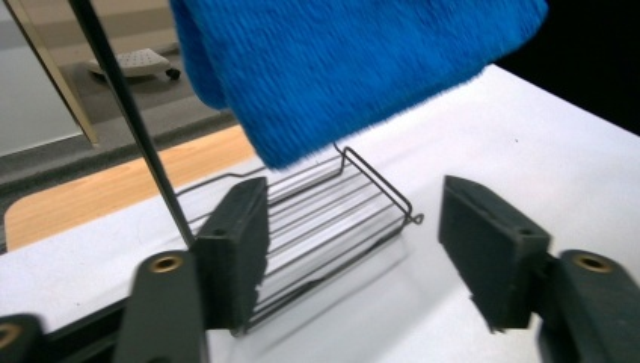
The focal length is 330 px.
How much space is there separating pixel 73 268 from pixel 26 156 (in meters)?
1.199

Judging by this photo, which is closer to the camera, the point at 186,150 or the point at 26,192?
the point at 186,150

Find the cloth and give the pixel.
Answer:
(355,68)

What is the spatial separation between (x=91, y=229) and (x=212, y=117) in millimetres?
1209

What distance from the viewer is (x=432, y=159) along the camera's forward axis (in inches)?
17.63

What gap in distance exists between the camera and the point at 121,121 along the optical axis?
1398 millimetres

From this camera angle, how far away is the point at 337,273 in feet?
1.050

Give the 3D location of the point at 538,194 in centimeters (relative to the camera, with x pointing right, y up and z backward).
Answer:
(27.7, -1.6, -41.5)

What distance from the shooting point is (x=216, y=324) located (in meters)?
0.073

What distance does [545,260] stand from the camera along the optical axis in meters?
0.068

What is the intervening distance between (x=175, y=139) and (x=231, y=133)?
98.8 cm

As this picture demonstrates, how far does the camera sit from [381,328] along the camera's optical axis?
11.29 inches

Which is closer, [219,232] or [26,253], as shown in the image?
[219,232]

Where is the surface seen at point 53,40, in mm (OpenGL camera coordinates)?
(-851, 452, -1037)

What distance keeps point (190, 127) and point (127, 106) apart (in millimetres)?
1400

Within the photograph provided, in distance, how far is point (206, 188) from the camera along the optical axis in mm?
386

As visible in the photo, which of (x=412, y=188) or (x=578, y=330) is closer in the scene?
(x=578, y=330)

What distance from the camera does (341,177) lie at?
41.1cm
